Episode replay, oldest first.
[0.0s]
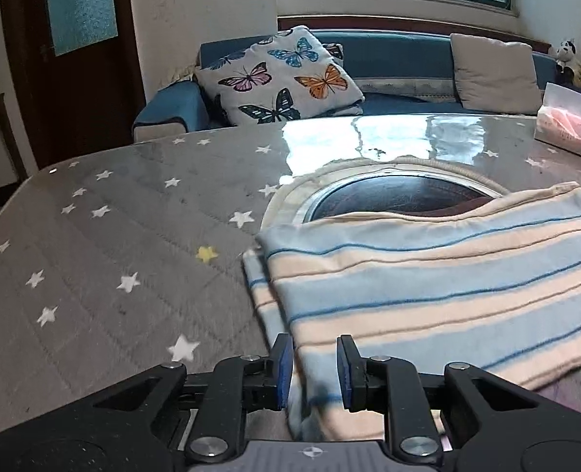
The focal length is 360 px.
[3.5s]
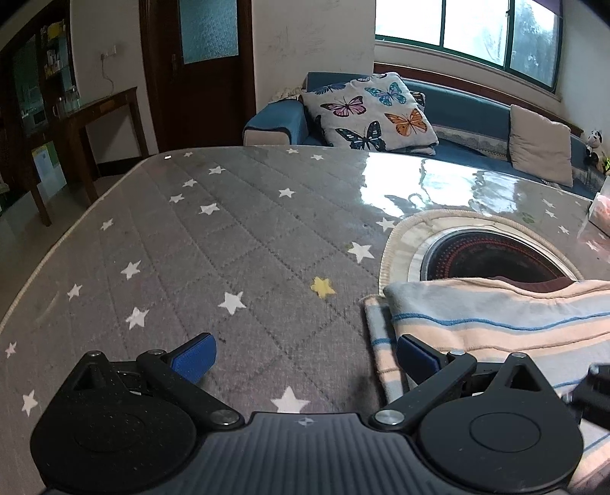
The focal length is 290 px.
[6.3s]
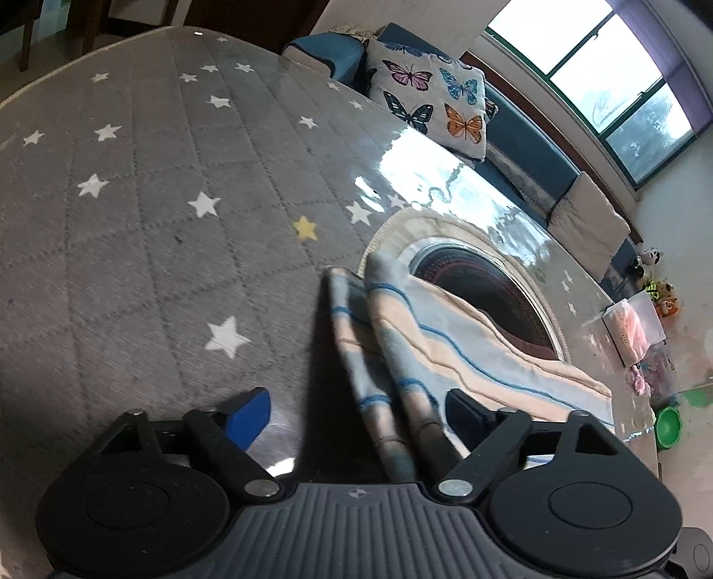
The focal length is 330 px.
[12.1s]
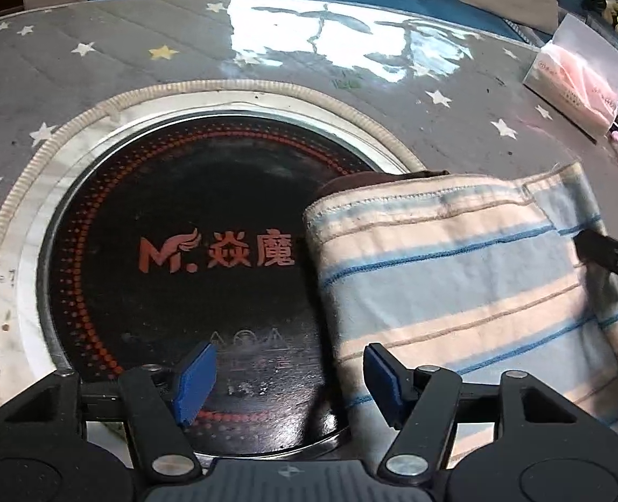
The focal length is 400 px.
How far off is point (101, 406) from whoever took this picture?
79mm
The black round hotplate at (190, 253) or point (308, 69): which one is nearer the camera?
The black round hotplate at (190, 253)
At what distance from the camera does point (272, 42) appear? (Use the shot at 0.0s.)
1499mm
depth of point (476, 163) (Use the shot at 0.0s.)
439mm
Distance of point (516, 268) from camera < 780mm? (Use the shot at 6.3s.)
Yes
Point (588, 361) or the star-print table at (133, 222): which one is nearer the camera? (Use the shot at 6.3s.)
The star-print table at (133, 222)
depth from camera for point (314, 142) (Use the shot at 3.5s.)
1323mm
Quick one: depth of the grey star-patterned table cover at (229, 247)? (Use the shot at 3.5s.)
275mm
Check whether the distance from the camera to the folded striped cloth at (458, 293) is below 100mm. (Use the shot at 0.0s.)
No
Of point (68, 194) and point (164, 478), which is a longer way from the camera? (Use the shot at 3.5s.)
Point (68, 194)
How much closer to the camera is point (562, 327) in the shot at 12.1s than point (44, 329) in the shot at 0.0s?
54mm
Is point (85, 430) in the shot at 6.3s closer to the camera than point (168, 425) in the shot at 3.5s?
No
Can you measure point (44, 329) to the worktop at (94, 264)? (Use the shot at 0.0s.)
86mm
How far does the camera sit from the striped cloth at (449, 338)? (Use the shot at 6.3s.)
234mm
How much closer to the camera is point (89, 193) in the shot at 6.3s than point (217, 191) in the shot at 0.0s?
255mm
